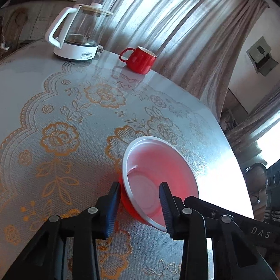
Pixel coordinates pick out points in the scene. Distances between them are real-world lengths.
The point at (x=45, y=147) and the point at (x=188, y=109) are 47.4 centimeters apart.
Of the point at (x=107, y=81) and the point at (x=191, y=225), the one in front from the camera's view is the point at (x=191, y=225).
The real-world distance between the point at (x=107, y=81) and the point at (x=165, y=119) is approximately 17.4 centimeters.
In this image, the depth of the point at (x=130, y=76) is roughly 38.5 centimeters.
